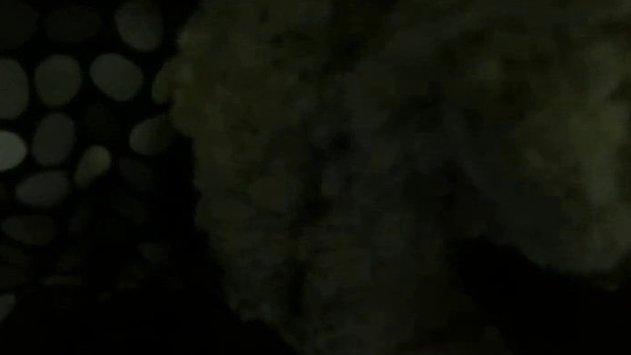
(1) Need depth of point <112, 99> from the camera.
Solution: 0.132 meters
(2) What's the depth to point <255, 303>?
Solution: 0.139 meters
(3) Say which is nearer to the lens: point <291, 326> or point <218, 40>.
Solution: point <218, 40>
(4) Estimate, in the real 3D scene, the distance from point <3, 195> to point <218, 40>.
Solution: 0.061 meters
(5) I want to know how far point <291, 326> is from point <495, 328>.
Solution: 0.041 meters
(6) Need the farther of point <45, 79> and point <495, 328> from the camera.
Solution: point <495, 328>
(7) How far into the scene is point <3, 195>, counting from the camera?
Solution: 0.137 meters
